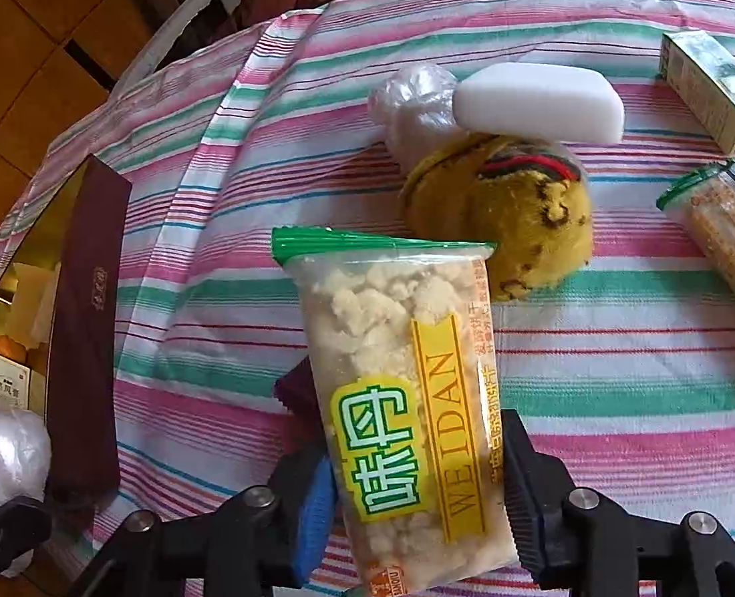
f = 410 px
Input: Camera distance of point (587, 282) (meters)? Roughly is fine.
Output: Roughly 0.14 meters.
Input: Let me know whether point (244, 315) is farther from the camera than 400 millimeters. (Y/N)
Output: N
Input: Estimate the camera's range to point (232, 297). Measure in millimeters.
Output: About 207 millimeters from the camera.
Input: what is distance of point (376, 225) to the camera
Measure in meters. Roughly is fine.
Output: The camera is 0.19 meters from point (376, 225).
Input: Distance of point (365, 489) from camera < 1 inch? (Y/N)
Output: N
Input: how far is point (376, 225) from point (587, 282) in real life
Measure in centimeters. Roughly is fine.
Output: Roughly 10 centimeters.
